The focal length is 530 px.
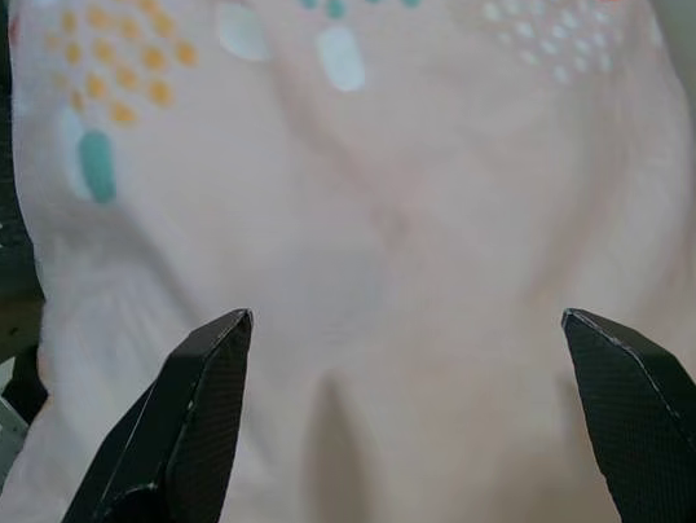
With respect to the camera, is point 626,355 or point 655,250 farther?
point 655,250

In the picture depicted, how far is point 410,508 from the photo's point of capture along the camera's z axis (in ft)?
0.49

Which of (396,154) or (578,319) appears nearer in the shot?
(578,319)

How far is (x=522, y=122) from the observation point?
18.0cm

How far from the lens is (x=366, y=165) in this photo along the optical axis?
0.573 ft

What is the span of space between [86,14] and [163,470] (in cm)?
17.5

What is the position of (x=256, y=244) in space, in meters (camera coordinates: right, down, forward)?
(-0.028, -0.005, 0.164)

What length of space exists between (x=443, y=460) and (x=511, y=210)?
0.08 metres

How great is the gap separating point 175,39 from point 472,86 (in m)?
0.10

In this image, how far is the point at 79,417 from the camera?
17.9 centimetres

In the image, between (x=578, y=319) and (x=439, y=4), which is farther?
(x=439, y=4)

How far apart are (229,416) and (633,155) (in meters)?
0.17

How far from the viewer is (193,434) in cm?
7.6

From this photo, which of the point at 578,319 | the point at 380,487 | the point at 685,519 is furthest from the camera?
the point at 380,487

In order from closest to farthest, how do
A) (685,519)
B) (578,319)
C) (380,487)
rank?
(685,519) < (578,319) < (380,487)

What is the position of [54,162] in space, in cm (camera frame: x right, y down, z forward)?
(-10.1, -3.4, 18.3)

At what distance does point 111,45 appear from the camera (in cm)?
18.1

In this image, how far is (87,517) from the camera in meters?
0.07

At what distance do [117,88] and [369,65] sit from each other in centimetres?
8.6

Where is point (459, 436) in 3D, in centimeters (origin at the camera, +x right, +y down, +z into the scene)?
(3.3, 5.2, 15.4)

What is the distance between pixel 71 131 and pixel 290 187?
0.257 feet

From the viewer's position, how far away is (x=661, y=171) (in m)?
0.19

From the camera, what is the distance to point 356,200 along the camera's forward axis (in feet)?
0.56
